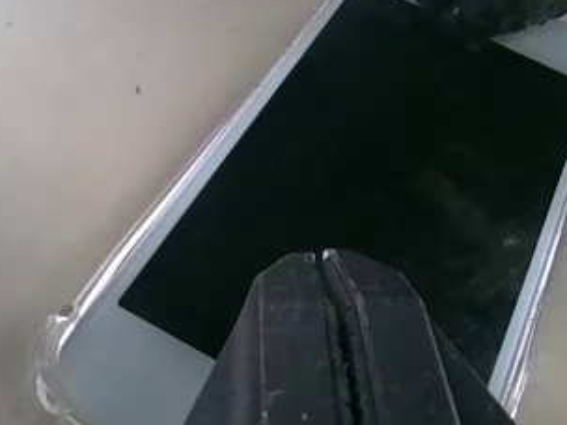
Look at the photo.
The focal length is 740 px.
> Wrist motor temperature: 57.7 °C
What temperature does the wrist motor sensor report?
The wrist motor sensor reports 57.7 °C.
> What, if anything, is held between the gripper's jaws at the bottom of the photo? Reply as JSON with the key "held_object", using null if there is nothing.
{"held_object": null}
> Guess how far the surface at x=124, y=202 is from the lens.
110 mm
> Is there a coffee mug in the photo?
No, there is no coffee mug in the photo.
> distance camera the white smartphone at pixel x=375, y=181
126 mm
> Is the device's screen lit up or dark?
Dark
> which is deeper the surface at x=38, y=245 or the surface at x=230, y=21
The surface at x=230, y=21
